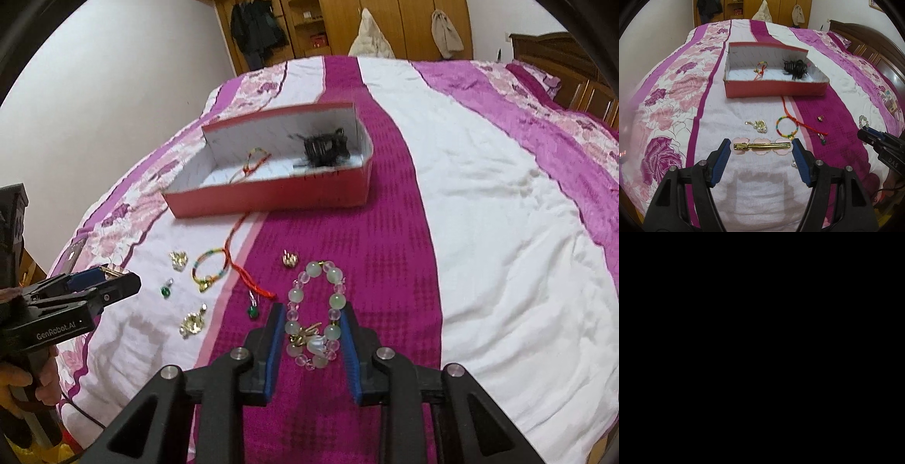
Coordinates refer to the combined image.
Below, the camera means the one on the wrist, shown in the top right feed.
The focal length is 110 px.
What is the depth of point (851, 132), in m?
0.20
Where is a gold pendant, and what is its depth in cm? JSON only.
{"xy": [760, 126], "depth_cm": 19.7}
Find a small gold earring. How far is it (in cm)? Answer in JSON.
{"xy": [820, 118], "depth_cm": 21.8}
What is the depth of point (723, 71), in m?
0.31
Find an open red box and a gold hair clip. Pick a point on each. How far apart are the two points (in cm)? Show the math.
Open red box: pixel (776, 87), depth ≈ 23.0 cm
Gold hair clip: pixel (762, 145), depth ≈ 11.1 cm
Offset in the image plane ≈ 9.5 cm
Depth offset = 23.0 - 11.1 = 11.9 cm
Distance = √(offset in the image plane² + depth offset²) = √(9.5² + 11.9²) = 15.2 cm
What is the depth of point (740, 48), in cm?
28.7
